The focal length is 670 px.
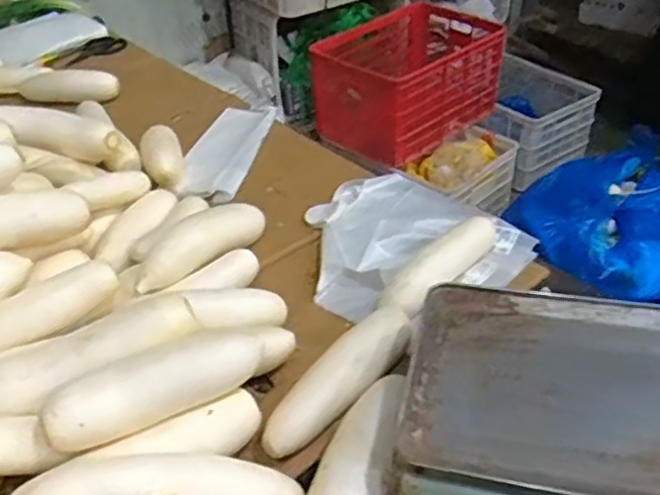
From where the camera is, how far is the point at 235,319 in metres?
0.795

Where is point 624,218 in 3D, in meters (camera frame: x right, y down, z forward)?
(0.767, -0.076, 1.714)

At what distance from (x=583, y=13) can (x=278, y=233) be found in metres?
2.104

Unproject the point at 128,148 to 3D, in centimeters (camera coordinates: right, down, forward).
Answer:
(-32.7, -16.0, 108.6)

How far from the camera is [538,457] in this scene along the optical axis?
1.860ft

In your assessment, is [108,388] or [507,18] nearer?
[108,388]

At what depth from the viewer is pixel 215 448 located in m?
0.665

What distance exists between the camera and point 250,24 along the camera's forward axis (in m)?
2.102

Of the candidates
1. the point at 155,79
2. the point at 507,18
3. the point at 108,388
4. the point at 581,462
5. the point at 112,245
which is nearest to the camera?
the point at 581,462

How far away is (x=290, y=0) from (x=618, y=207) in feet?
3.605

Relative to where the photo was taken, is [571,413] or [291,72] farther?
[291,72]

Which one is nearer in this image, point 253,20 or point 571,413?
point 571,413

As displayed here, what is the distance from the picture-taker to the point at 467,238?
921 millimetres

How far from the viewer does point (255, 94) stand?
85.33 inches

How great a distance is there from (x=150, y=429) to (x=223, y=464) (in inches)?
3.22

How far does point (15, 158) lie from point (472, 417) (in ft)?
1.965

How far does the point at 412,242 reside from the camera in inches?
37.21

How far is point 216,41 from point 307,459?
1.800 m

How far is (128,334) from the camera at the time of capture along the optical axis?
27.11 inches

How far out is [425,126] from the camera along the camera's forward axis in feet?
6.732

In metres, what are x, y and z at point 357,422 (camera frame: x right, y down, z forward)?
(0.028, 0.177, 0.674)

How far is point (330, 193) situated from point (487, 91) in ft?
4.342

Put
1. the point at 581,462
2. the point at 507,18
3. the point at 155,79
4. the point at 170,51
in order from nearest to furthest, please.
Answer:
1. the point at 581,462
2. the point at 155,79
3. the point at 170,51
4. the point at 507,18
